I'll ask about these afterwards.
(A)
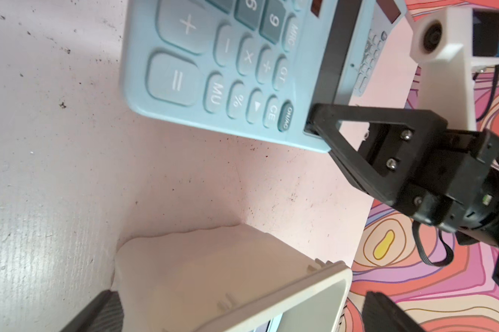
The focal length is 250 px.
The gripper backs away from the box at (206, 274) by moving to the right.
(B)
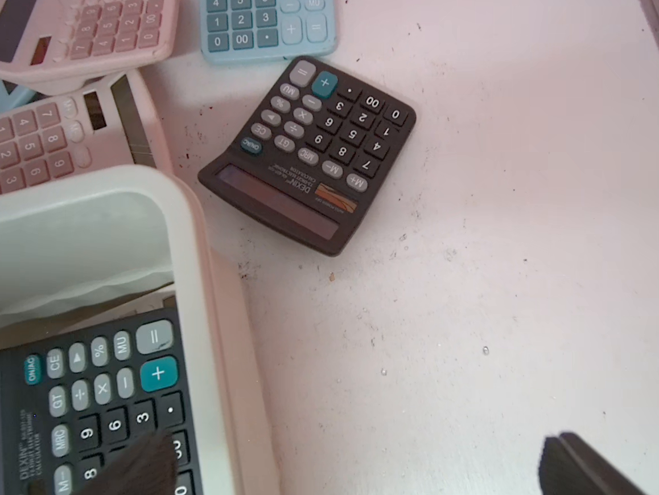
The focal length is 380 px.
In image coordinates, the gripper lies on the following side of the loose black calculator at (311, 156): right.
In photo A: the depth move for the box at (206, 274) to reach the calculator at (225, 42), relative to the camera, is closer
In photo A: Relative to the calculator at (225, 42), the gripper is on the right.
